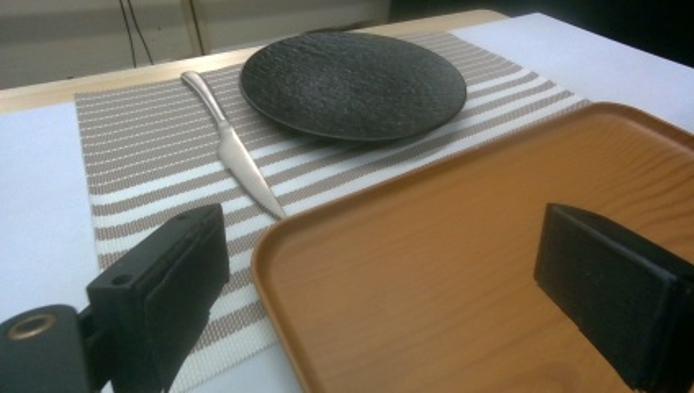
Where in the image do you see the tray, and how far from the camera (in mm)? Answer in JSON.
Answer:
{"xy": [459, 221], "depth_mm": 230}

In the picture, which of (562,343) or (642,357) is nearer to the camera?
(642,357)

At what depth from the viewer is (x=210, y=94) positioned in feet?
1.066

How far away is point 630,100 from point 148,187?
18.33 inches

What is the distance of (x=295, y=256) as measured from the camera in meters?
0.203

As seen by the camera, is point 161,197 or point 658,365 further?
point 161,197

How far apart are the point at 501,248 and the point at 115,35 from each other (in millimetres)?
1333

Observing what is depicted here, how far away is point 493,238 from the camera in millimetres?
221

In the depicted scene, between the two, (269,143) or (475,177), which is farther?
(269,143)

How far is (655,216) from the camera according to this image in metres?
0.244

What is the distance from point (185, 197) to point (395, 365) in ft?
0.548

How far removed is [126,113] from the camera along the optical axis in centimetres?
30.5

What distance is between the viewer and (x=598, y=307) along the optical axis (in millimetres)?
77

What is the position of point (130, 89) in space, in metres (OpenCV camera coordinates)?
(-0.204, -0.101, 0.333)

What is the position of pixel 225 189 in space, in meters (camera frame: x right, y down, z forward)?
(-0.083, -0.005, 0.244)

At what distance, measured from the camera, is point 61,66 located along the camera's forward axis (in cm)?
108.3

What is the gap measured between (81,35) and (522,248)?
1348 millimetres

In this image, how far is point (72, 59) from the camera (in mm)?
1091
